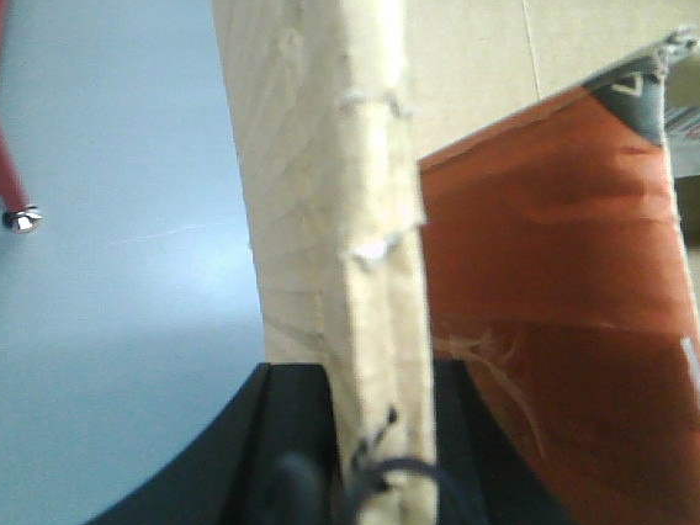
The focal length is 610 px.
Operator: Okay, the spot at (471,491) versus the spot at (636,234): which one's closer to the camera?
Robot: The spot at (471,491), by the look of it.
Operator: So how far is the spot at (277,463) from the spot at (462,263)? I need it in inches.
Robot: ~6.5 in
Operator: Estimate how far from the lens the spot at (524,44) is. I need it in inches.
Robot: About 11.8 in.
Operator: Does the spot at (277,463) fall at a range of less than 2.4 in from the camera? Return a boolean.
Robot: false
Operator: Can you measure the spot at (636,234) to the spot at (288,4)? I need it in inches.
Robot: Best guess: 3.7 in.
Operator: In three-dimensional space, how far apart are the spot at (524,44) and the spot at (471,491)? I need it in inches.
Robot: They're about 10.6 in apart.
